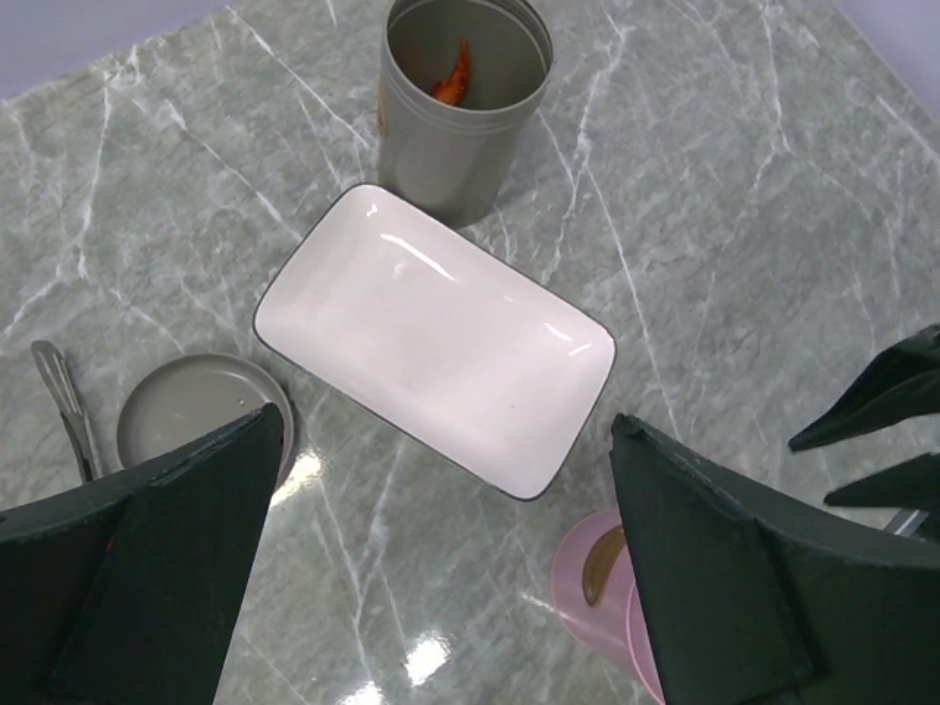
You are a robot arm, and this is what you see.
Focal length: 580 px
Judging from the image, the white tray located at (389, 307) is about 0.25 m long.
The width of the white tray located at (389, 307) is 0.15 m.
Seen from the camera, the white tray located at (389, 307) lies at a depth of 0.45 m.
